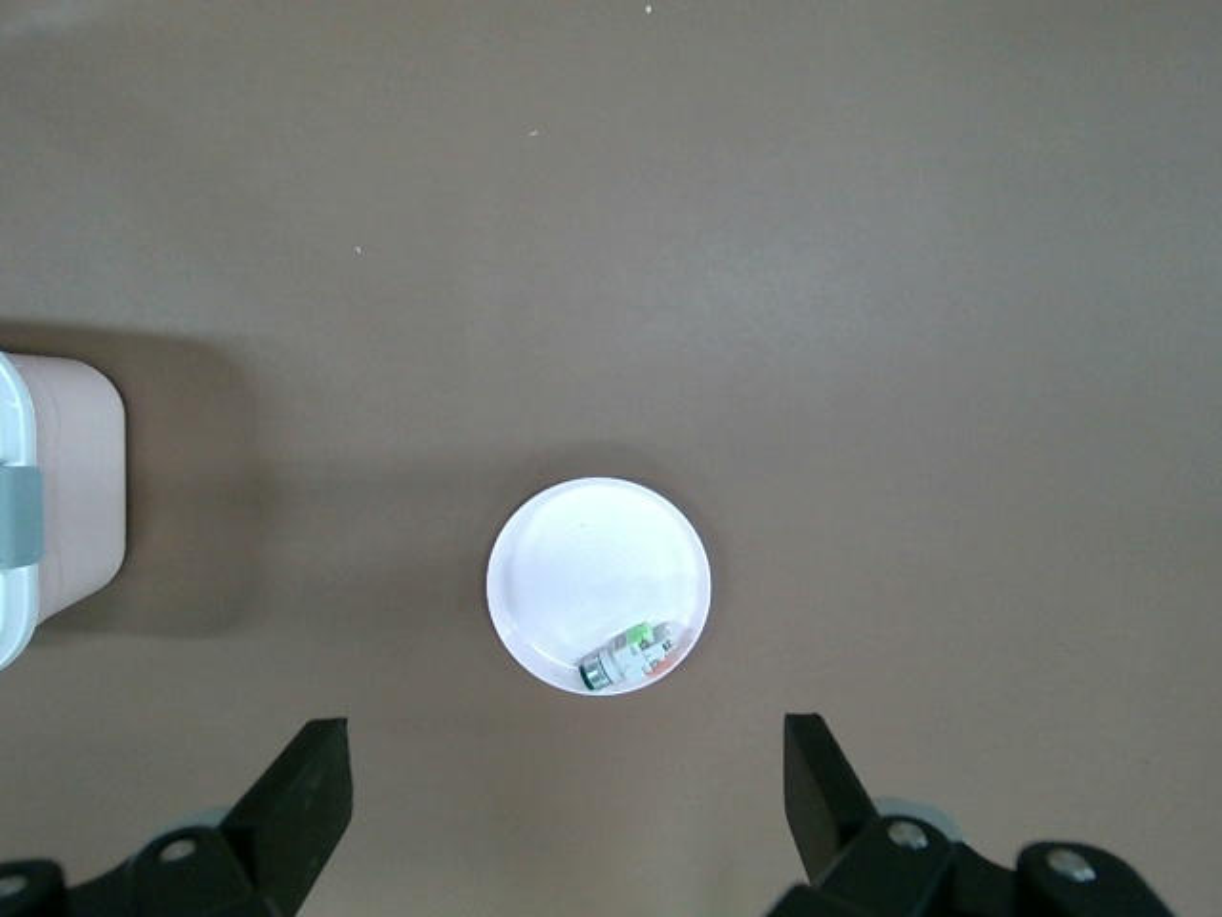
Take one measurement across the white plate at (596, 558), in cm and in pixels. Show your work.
Real size ≈ 18.5 cm
Edges: (487, 586), (711, 586)
Size in pixels = 711 - 487 = 224 px
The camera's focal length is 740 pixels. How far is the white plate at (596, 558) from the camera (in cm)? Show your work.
Distance from the camera = focal length × real size / size in pixels = 740 × 18.5 / 224 = 61.1 cm
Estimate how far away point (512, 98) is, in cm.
57.8
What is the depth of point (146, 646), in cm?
63.9
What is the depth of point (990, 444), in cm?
60.6
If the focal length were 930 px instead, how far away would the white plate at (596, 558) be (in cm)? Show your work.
Distance from the camera = focal length × real size / size in pixels = 930 × 18.5 / 224 = 76.8 cm
